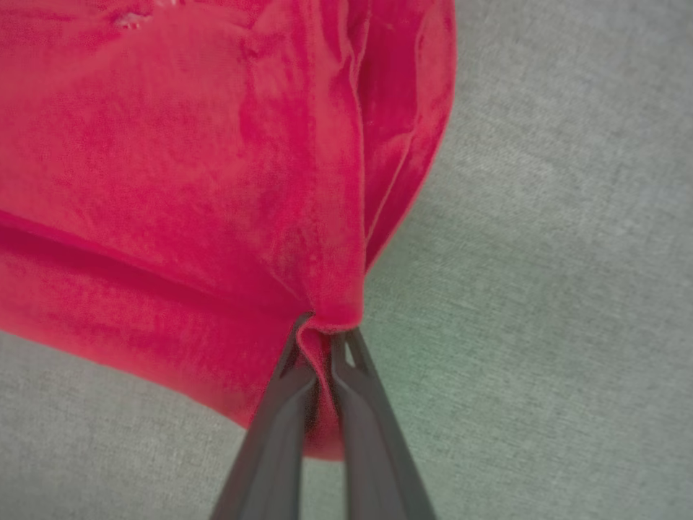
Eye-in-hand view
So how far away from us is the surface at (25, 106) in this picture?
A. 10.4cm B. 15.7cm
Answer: A
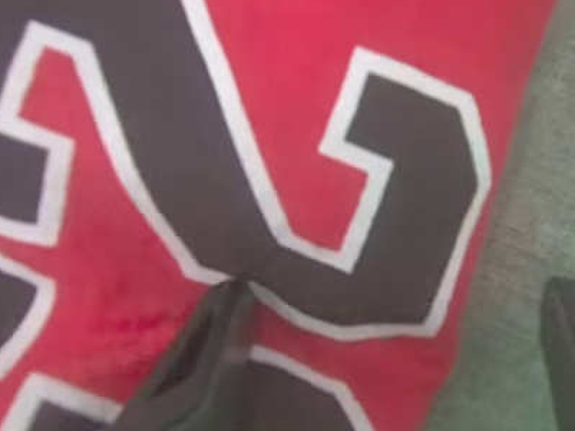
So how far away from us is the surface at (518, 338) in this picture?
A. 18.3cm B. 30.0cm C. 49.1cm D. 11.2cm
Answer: D
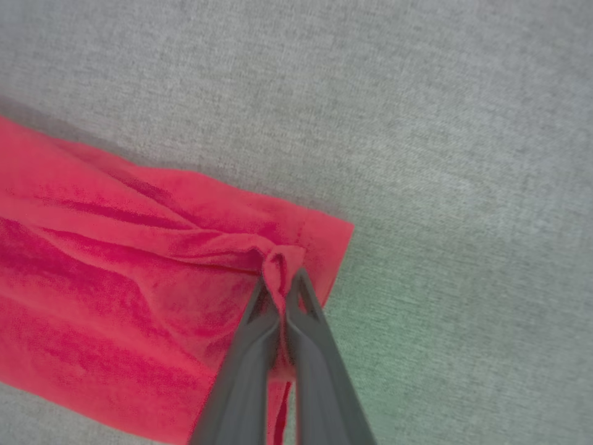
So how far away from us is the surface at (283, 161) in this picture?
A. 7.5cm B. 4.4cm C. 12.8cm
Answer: C
